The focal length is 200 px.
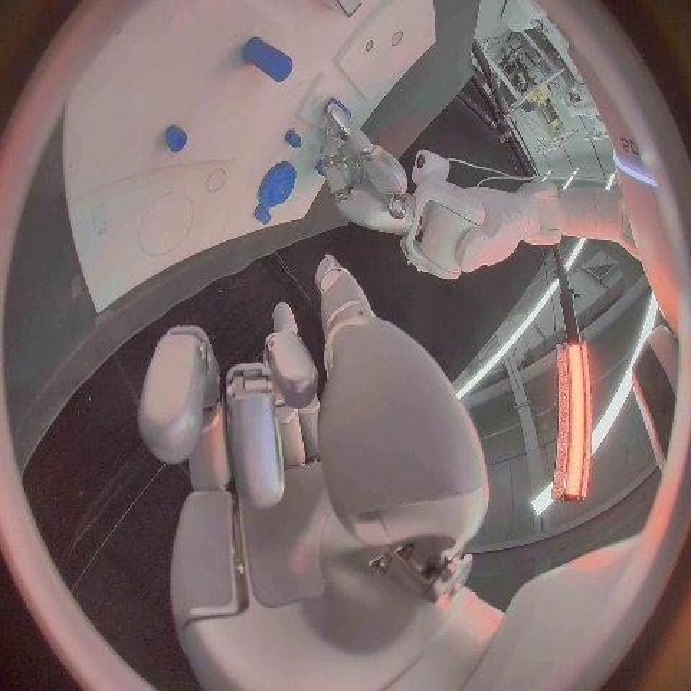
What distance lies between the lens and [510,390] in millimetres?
2071

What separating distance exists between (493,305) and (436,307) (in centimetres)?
42.8

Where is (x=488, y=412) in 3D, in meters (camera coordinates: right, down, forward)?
(2.109, 0.753, 2.179)

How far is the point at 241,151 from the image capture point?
0.144m

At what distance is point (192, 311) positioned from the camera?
1.902ft

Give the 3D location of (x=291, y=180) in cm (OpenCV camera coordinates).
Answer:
(-6.7, -19.0, 23.6)

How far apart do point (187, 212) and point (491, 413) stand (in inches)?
124.76

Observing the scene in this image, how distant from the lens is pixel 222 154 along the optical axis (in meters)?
0.126

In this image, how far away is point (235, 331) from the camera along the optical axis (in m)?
0.699

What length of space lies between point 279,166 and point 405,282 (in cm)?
90.7

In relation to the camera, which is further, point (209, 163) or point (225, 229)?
point (225, 229)

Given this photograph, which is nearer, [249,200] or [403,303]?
[249,200]

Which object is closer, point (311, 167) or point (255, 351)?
point (311, 167)

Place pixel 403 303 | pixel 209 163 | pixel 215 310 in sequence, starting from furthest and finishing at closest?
pixel 403 303
pixel 215 310
pixel 209 163

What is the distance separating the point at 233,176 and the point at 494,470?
3.213 metres

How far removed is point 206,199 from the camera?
0.521ft

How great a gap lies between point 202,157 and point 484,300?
1363 mm

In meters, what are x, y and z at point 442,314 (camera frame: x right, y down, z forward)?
(0.612, -0.146, 1.038)

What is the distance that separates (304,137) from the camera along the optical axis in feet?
0.657

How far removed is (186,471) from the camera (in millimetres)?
492

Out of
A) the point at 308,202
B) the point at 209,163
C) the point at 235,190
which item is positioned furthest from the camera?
the point at 308,202

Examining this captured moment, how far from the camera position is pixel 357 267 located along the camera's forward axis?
0.974 m

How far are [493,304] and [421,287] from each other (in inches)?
21.13
